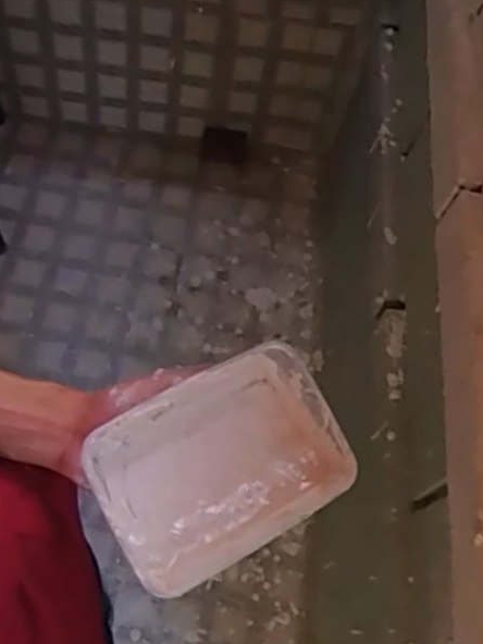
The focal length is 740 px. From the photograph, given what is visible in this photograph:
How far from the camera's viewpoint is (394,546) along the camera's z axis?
3.411ft

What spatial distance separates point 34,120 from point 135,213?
0.365m

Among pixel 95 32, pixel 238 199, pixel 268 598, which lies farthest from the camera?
pixel 238 199

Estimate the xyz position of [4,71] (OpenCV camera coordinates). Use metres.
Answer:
(-0.556, -0.584, 1.750)

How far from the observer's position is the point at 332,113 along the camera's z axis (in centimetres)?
183.2

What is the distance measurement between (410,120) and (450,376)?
62.3cm

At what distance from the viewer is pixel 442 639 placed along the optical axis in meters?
0.911

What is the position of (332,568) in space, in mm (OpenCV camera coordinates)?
(178, 484, 1425)

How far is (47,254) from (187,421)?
1293 mm

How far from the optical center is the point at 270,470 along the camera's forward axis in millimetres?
517

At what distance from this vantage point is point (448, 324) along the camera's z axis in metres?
0.907

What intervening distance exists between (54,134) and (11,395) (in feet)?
5.012

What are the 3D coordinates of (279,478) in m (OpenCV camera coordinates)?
(0.026, 0.111, 0.516)

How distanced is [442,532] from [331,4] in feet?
3.640

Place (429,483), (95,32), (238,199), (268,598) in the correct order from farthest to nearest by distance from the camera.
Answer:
(238,199)
(95,32)
(268,598)
(429,483)

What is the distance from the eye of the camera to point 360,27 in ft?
5.298

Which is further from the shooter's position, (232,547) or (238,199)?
(238,199)

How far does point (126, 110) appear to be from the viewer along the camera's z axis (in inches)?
72.48

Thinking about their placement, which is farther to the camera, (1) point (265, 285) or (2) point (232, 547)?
(1) point (265, 285)

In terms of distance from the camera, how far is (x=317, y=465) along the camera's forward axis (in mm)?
518

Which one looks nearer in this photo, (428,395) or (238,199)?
(428,395)

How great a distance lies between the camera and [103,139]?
189.1cm

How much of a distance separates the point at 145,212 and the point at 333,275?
488 mm
